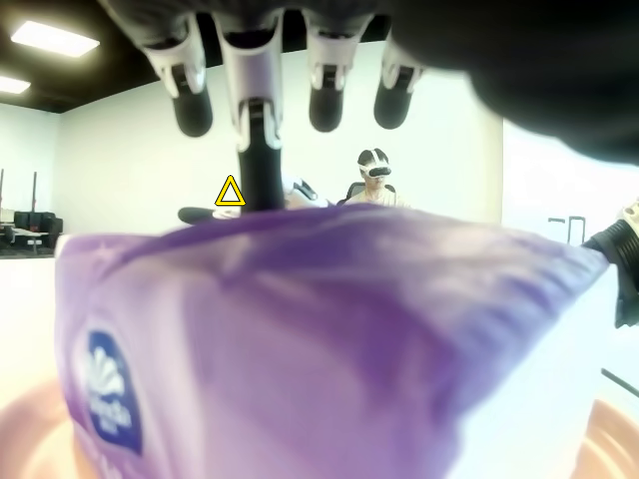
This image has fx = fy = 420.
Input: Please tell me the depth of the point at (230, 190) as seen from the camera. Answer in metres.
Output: 4.13 m
